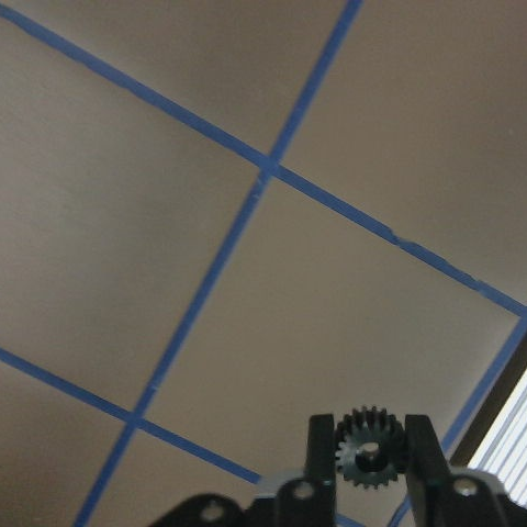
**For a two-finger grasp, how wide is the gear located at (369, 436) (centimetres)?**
2 centimetres.

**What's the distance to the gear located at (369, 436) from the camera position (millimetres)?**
141 millimetres.

